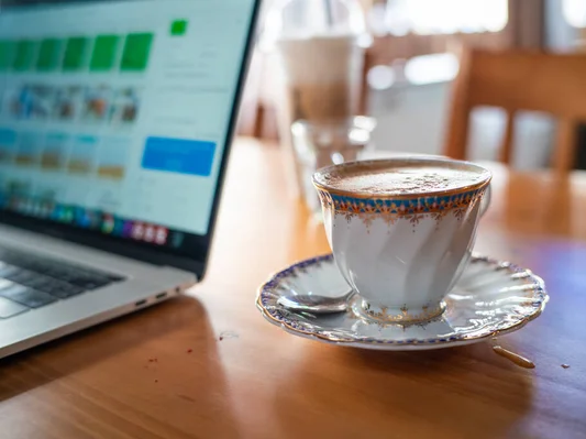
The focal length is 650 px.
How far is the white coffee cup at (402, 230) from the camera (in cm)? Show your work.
Opposite edges: (313, 183), (491, 183)
Physical span across the view ≈ 11.1 cm
Span in the image = 491 − 313 = 178 px
Distance = focal length × physical span ÷ span in the image = 650 × 11.1 ÷ 178 = 40.5 cm
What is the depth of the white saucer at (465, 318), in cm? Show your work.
Opposite edges: (255, 298), (547, 302)
Physical span across the view ≈ 19.3 cm
Span in the image = √((547 − 255)² + (302 − 298)²) = 292 px
Distance = focal length × physical span ÷ span in the image = 650 × 19.3 ÷ 292 = 43.0 cm
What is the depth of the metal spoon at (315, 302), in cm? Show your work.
Opposite edges: (276, 302), (352, 297)
Physical span across the view ≈ 5.2 cm
Span in the image = √((352 − 276)² + (302 − 297)²) = 76 px
Distance = focal length × physical span ÷ span in the image = 650 × 5.2 ÷ 76 = 44.5 cm
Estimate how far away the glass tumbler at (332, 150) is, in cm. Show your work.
Opposite edges: (321, 120), (321, 219)
Physical span across the view ≈ 12.1 cm
Span in the image = 219 − 120 = 99 px
Distance = focal length × physical span ÷ span in the image = 650 × 12.1 ÷ 99 = 79.4 cm
